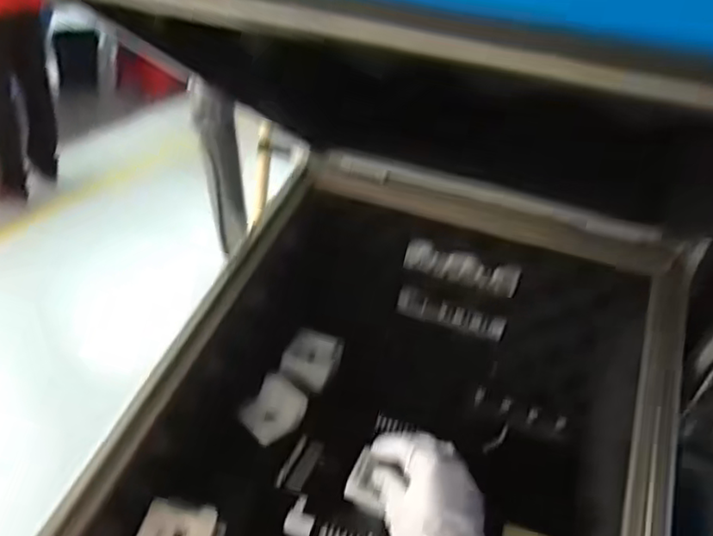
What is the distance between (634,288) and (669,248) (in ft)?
0.150

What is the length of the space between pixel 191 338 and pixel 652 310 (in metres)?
0.392

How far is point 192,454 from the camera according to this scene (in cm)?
53.4

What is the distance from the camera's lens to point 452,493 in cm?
46.1

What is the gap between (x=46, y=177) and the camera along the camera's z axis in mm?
2553

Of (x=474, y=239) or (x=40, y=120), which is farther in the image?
(x=40, y=120)

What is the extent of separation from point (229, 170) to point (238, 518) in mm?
301

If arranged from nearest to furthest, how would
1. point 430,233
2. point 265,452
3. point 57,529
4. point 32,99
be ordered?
1. point 57,529
2. point 265,452
3. point 430,233
4. point 32,99

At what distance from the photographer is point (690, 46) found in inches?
13.16

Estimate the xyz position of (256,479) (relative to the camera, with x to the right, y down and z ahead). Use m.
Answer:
(-0.089, 0.187, 0.570)

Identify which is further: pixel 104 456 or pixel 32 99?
pixel 32 99

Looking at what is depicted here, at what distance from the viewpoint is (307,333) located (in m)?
0.667

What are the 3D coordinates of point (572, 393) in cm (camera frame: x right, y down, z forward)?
(21.4, 12.5, 65.2)

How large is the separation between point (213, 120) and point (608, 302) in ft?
1.290

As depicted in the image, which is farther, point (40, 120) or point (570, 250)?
point (40, 120)

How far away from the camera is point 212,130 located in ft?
1.753

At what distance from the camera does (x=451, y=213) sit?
26.30 inches

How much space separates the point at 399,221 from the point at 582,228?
0.575 ft

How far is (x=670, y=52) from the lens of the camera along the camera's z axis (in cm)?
34.2

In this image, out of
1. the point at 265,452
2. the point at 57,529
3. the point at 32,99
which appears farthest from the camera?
the point at 32,99

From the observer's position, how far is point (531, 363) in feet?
2.157

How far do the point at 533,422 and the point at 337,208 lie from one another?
29.4 cm

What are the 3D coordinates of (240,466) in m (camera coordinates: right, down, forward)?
(-0.101, 0.174, 0.565)
